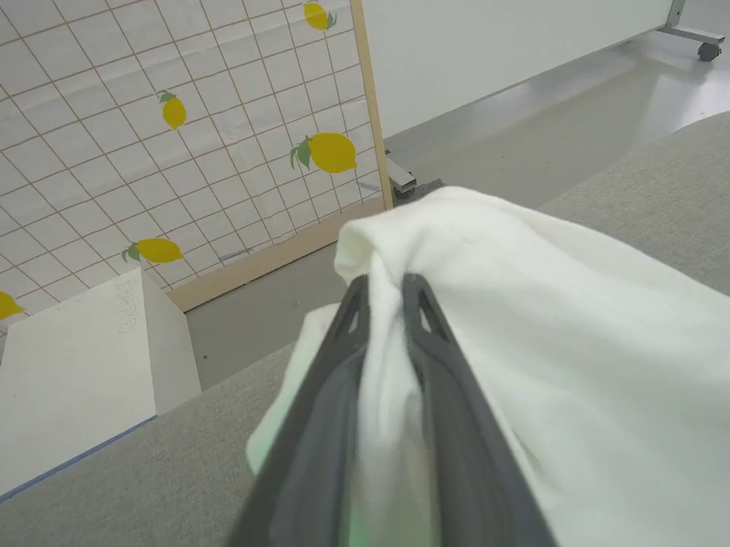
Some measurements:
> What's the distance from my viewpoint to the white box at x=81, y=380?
about 509 mm
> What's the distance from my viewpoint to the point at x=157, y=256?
about 643 mm
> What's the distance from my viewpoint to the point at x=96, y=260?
about 596 mm
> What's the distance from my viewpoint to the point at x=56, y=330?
about 577 mm
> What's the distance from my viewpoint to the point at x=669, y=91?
about 978 mm
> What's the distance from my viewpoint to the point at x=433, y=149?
about 1000 mm
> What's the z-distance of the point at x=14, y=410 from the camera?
about 495 mm
